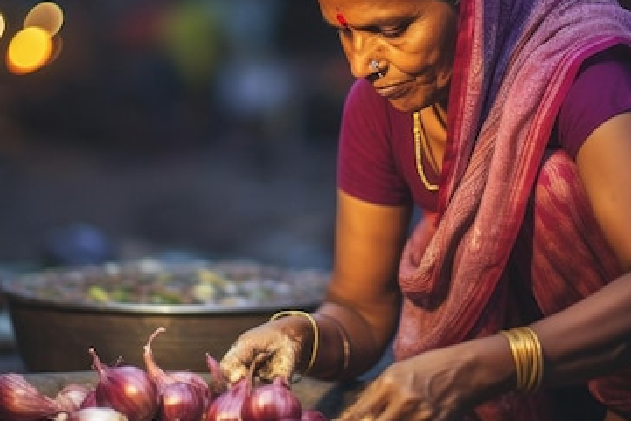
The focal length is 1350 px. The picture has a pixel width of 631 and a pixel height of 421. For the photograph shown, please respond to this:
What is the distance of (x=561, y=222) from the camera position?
2.69 metres

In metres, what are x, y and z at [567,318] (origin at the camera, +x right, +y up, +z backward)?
(0.45, -0.19, -2.43)

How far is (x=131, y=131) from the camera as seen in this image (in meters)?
14.2

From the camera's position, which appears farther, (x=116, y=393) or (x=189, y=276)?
(x=189, y=276)

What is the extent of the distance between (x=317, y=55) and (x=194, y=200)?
6.66 m

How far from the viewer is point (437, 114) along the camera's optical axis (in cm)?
296

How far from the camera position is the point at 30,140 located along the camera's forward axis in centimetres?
1446

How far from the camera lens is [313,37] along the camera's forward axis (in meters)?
17.3

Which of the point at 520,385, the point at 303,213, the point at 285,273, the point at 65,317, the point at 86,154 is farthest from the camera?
the point at 86,154

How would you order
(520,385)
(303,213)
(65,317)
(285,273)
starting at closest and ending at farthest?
(520,385)
(65,317)
(285,273)
(303,213)

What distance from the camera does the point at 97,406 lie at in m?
2.65

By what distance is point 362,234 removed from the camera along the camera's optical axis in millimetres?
3146

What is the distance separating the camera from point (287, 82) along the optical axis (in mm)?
16034

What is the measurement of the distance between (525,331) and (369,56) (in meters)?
0.64

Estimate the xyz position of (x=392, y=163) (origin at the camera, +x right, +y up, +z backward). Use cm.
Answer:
(18, 11, -311)

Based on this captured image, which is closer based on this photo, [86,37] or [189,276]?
[189,276]

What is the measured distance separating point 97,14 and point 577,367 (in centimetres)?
1453

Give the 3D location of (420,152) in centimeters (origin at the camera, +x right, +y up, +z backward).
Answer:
(23, 13, -298)

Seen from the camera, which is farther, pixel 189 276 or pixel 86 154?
pixel 86 154

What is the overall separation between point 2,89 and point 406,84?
1304cm

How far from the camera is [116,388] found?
2.63 meters

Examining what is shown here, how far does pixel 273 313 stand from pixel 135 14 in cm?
1309

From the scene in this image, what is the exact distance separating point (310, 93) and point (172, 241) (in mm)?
6944
